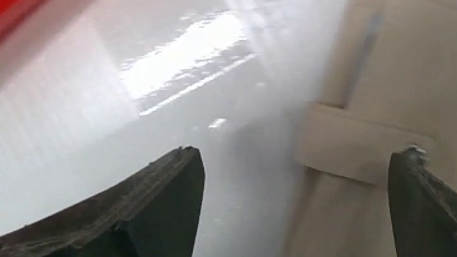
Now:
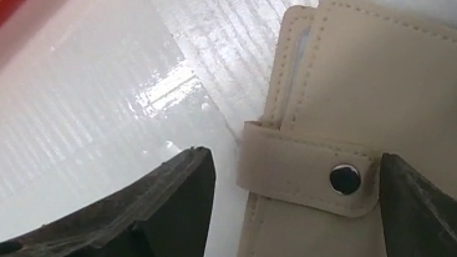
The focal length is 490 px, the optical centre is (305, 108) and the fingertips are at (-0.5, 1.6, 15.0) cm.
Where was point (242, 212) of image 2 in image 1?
[294, 185]
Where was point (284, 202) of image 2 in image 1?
[339, 177]
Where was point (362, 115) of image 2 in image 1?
[423, 98]
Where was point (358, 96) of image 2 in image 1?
[420, 80]
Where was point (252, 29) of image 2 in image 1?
[316, 12]
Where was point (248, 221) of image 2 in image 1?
[302, 194]
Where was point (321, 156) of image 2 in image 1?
[382, 134]
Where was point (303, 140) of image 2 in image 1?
[363, 119]
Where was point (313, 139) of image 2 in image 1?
[373, 118]
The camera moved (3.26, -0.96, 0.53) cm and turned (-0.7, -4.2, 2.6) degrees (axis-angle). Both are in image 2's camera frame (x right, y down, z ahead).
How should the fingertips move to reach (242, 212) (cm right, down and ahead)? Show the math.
Same point in image 1: (294, 185)
Lens distortion: small
Corrected for the turn = (294, 185) rotated by (0.7, 4.2, -2.6) degrees = (333, 179)
Disparity in x = 333 - 242 = 91 px
Pixels from centre = 333 - 305 = 28 px
Depth = (focal length * move right - pixels from centre * move ahead) / disparity = (490 * 3.26 - 28 * 0.53) / 91 = (1597.4 - 14.84) / 91 = 1582.56 / 91 = 17.4 cm
Right of the camera = (x - centre x) * depth / focal length = (242 - 305) * 17.4 / 490 = -2.2 cm
Down from the camera = (y - centre y) * depth / focal length = (212 - 108) * 17.4 / 490 = 3.7 cm
From the fingertips = (right, down, depth) - fingertips = (-2.2, 3.7, 17.4) - (-0.5, 1.6, 15.0) = (-1.7, 2.1, 2.4) cm
Between the fingers? no
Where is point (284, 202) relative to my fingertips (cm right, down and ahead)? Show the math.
Same point in image 1: (339, 177)
Lens distortion: small
Corrected for the turn = (339, 177) rotated by (0.7, 4.2, -2.6) degrees = (378, 169)
Disparity in x = 378 - 284 = 94 px
Pixels from centre = 378 - 305 = 73 px
Depth = (focal length * move right - pixels from centre * move ahead) / disparity = (490 * 3.26 - 73 * 0.53) / 94 = (1597.4 - 38.69) / 94 = 1558.71 / 94 = 16.6 cm
Right of the camera = (x - centre x) * depth / focal length = (284 - 305) * 16.6 / 490 = -0.7 cm
Down from the camera = (y - centre y) * depth / focal length = (202 - 108) * 16.6 / 490 = 3.2 cm
From the fingertips = (right, down, depth) - fingertips = (-0.7, 3.2, 16.6) - (-0.5, 1.6, 15.0) = (-0.2, 1.6, 1.6) cm
Between the fingers? no
